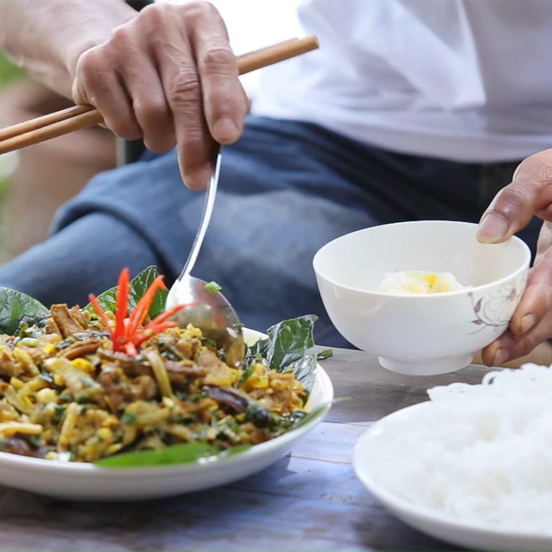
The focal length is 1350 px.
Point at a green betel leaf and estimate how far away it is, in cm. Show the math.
Position in the image: (169, 455)
Edges: (94, 462), (249, 447)
Size in pixels = sqrt((249 - 94)^2 + (462 - 447)^2) = 156 px
Actual size ≈ 6.6 cm
Distance from the camera = focal length * actual size / size in pixels = 1350 * 6.6 / 156 = 57.1 cm
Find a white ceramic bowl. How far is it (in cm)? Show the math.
Position in the image: (421, 316)
Edges: (319, 289), (520, 293)
Size in pixels = sqrt((520 - 319)^2 + (293 - 289)^2) = 201 px
Actual size ≈ 10.8 cm
Distance from the camera = focal length * actual size / size in pixels = 1350 * 10.8 / 201 = 72.5 cm
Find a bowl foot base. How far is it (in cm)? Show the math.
Position in the image: (426, 365)
Edges: (383, 366), (470, 363)
Size in pixels = sqrt((470 - 383)^2 + (366 - 363)^2) = 87 px
Actual size ≈ 4.8 cm
Distance from the camera = focal length * actual size / size in pixels = 1350 * 4.8 / 87 = 74.5 cm
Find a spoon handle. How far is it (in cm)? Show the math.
Position in the image: (204, 217)
Edges: (179, 280), (221, 148)
Size in pixels = sqrt((221 - 179)^2 + (280 - 148)^2) = 139 px
Actual size ≈ 7.5 cm
Distance from the camera = focal length * actual size / size in pixels = 1350 * 7.5 / 139 = 72.8 cm
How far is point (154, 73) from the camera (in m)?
0.76
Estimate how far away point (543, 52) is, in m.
0.96
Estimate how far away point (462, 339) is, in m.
0.71
